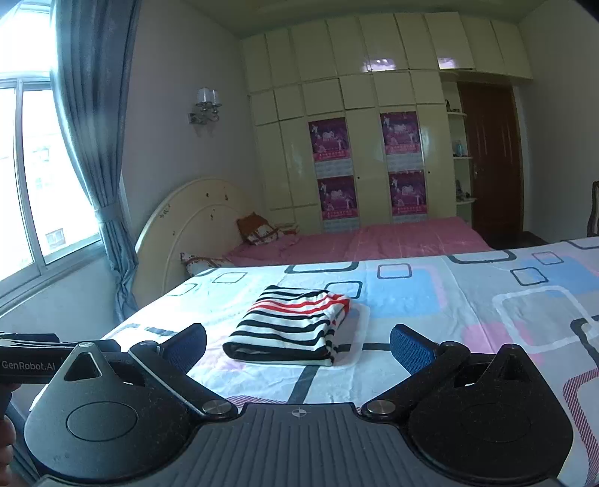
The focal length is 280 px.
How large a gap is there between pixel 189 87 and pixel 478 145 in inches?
127.33

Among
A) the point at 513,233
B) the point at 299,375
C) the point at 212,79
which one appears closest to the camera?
the point at 299,375

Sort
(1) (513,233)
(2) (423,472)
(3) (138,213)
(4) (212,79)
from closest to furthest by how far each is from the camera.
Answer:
1. (2) (423,472)
2. (3) (138,213)
3. (4) (212,79)
4. (1) (513,233)

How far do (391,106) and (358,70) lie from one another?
1.729 feet

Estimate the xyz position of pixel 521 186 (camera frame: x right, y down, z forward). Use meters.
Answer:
(2.935, -0.974, 2.758)

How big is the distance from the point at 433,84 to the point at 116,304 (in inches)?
129.77

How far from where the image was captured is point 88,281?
1021mm

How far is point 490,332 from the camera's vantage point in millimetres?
450

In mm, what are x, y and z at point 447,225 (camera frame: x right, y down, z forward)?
(1170, -271, 2003)

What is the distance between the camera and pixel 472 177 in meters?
2.90

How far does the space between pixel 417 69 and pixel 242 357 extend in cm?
312.4

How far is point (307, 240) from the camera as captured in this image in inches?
93.94

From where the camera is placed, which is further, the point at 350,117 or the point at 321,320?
the point at 350,117

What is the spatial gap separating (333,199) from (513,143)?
2.60 metres

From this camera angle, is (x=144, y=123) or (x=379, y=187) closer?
(x=144, y=123)

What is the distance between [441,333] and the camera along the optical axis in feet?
1.62

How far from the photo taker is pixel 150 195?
141.6cm

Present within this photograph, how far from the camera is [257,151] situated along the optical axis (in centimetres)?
288.2

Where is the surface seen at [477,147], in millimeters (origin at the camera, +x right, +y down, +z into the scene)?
(2194, -1402, 2767)

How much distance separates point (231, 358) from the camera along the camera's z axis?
521mm

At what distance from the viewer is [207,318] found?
27.49 inches

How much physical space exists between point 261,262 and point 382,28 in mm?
2802

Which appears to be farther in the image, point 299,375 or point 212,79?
point 212,79
